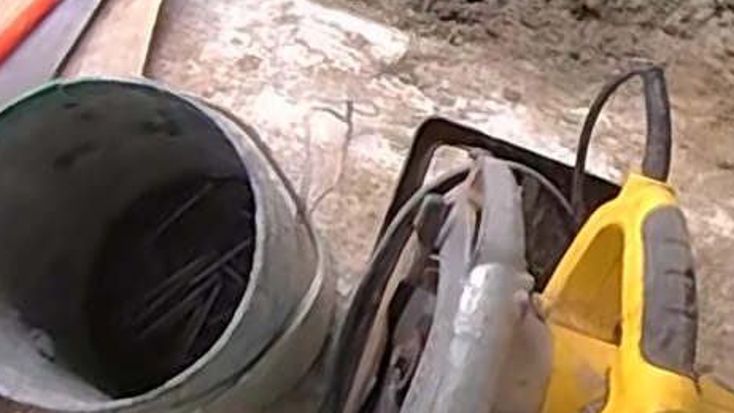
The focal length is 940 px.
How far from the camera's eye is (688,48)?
0.832 metres

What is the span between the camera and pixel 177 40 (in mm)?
772

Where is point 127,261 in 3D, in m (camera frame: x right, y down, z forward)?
(-0.166, 0.038, 0.672)

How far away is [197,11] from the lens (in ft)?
2.652

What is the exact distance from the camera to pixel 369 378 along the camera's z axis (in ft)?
1.958

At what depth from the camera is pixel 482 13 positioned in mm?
858

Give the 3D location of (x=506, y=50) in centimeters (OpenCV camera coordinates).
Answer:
(12.3, -13.8, 82.2)

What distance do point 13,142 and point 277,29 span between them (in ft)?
1.103

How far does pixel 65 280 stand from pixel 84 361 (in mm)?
63

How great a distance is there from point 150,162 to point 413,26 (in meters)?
0.313

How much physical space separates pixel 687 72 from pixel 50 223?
54.2cm

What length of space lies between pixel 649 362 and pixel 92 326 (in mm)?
390

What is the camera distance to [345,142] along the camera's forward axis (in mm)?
720

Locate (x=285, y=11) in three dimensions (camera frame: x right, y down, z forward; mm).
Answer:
(-71, -171, 830)

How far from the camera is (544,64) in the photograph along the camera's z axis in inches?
31.87

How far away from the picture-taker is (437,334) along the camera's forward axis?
0.466m

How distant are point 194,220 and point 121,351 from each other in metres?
0.101

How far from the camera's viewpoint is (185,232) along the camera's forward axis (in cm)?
66.9
